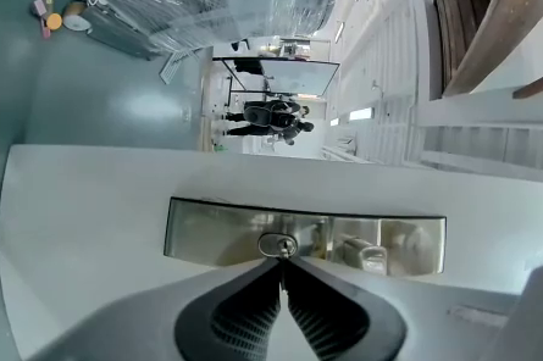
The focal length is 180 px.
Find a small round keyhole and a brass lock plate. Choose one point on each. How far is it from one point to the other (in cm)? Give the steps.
Small round keyhole: at (277, 246), depth ≈ 16.0 cm
Brass lock plate: at (303, 235), depth ≈ 16.3 cm
Difference across the image ≈ 2.5 cm
Depth difference = 16.3 - 16.0 = 0.3 cm
Distance = √(difference across the image² + depth difference²) = √(2.5² + 0.3²) = 2.5 cm
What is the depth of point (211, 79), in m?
2.163
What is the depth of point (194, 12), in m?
0.500
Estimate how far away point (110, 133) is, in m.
0.785
